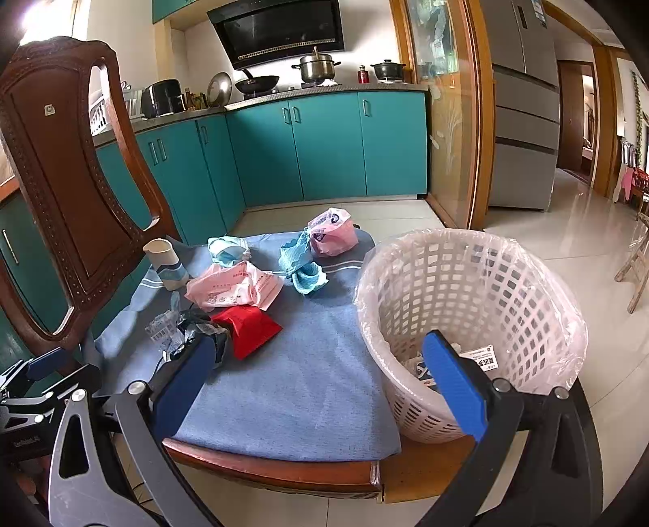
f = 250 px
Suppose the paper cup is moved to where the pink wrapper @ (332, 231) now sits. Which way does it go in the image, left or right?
right
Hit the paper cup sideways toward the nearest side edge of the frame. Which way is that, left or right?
left
